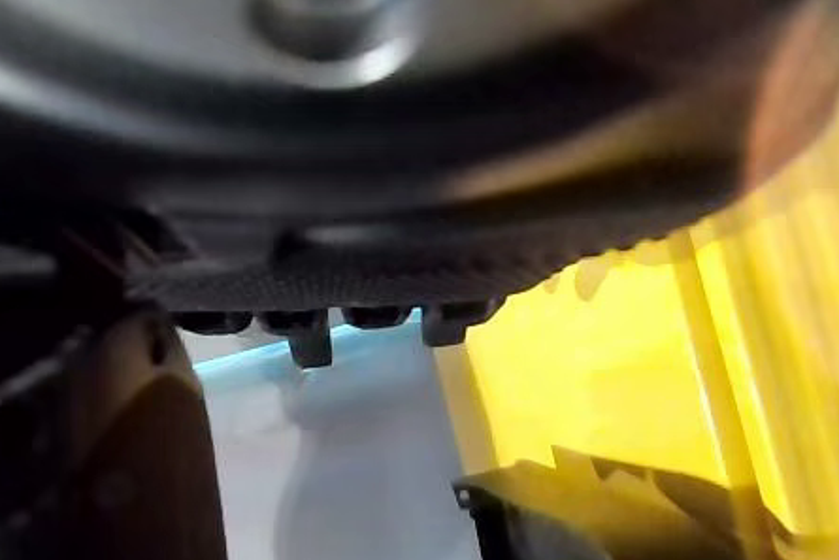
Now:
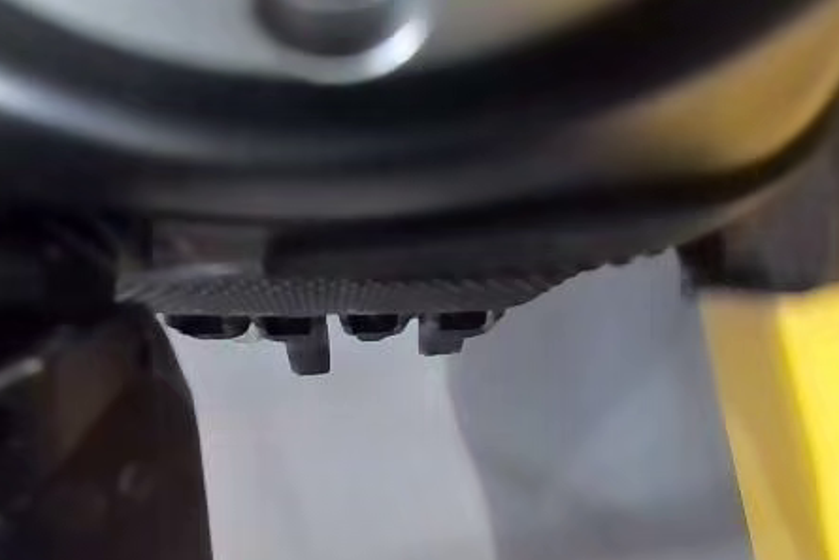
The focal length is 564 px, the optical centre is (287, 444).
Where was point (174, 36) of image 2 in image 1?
moved
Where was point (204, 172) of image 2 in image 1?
on the gripper
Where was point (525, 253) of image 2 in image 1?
on the gripper
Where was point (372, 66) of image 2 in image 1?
moved
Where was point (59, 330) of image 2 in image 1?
on the gripper
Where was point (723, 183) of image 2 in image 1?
on the gripper
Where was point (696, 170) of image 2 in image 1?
on the gripper
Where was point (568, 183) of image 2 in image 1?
on the gripper
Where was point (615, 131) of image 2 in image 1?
on the gripper
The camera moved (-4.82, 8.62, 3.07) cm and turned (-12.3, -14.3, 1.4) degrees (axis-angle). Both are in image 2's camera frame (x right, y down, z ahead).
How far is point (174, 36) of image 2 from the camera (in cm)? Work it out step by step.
Match in image 1: it moved, so can't triangulate
Estimated depth ≈ 4.8 cm
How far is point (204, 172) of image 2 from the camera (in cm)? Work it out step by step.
Match in image 1: it moves with the camera, so can't triangulate
Estimated depth ≈ 4.9 cm
